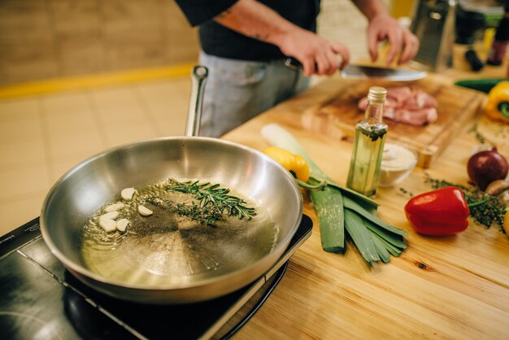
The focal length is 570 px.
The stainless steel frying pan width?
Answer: around 272mm
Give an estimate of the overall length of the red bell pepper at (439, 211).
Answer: around 105mm
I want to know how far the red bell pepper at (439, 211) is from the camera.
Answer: around 720mm
